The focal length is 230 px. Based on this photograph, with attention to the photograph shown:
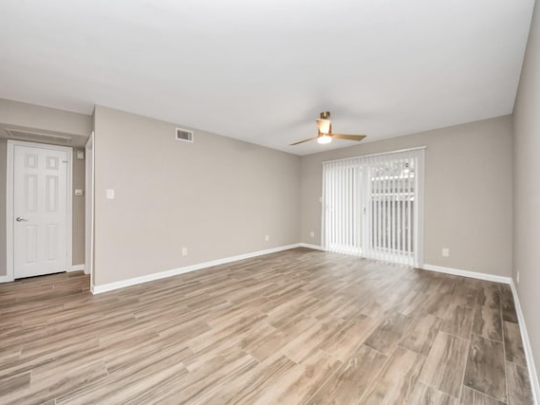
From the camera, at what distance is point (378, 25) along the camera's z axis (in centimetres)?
175

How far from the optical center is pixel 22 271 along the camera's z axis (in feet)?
11.5

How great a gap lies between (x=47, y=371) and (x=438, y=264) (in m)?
5.25

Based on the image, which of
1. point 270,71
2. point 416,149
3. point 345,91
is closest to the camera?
point 270,71

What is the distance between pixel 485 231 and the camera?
12.2 ft

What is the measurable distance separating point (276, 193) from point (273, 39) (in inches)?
157

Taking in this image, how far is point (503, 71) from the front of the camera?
7.86ft

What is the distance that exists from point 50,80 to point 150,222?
207cm

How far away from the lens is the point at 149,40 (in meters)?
1.85

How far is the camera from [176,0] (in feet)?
4.91

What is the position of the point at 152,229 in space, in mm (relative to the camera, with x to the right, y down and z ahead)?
(-1888, 428, 3570)

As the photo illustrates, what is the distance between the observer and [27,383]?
1490 mm

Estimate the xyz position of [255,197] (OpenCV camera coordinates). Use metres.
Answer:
(-0.34, -0.10, 5.21)

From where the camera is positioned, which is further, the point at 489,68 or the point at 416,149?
the point at 416,149

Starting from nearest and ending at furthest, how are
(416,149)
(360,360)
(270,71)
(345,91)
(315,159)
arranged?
(360,360) → (270,71) → (345,91) → (416,149) → (315,159)

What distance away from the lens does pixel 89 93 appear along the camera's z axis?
270 centimetres

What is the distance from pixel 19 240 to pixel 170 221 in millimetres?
2378

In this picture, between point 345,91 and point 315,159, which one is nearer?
point 345,91

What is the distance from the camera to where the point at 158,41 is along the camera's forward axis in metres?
1.87

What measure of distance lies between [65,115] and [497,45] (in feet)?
16.3

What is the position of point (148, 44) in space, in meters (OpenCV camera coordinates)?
(-1.04, -1.35, 1.90)

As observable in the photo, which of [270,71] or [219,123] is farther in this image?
[219,123]

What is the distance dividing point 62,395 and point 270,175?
475 centimetres
